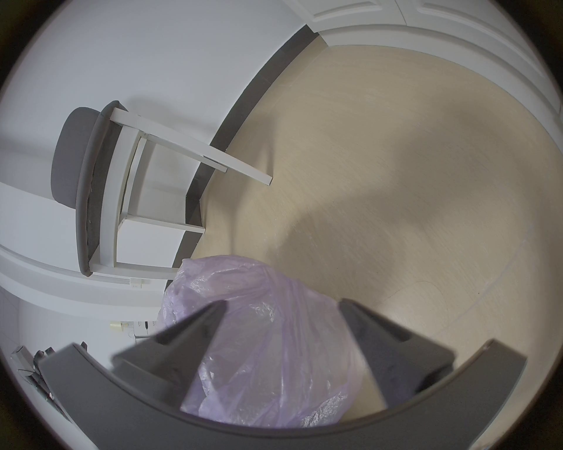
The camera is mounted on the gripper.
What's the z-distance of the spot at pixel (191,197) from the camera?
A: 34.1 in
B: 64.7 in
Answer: A
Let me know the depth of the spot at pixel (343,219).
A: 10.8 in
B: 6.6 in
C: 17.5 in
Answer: A
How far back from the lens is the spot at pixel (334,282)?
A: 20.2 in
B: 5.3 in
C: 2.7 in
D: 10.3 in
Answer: D
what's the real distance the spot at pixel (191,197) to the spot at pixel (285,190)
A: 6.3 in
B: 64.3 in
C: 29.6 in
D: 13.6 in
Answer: C
